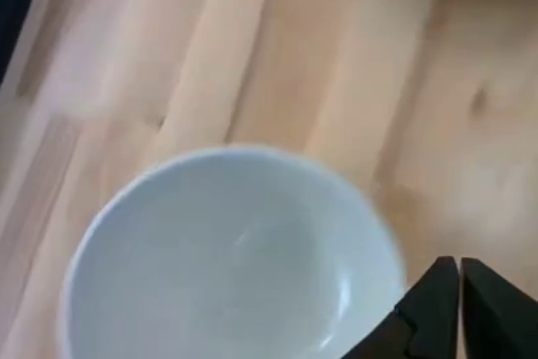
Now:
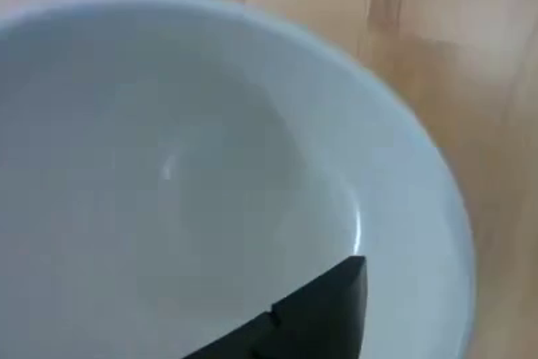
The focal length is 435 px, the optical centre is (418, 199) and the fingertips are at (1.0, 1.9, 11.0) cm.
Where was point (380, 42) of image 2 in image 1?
[383, 189]
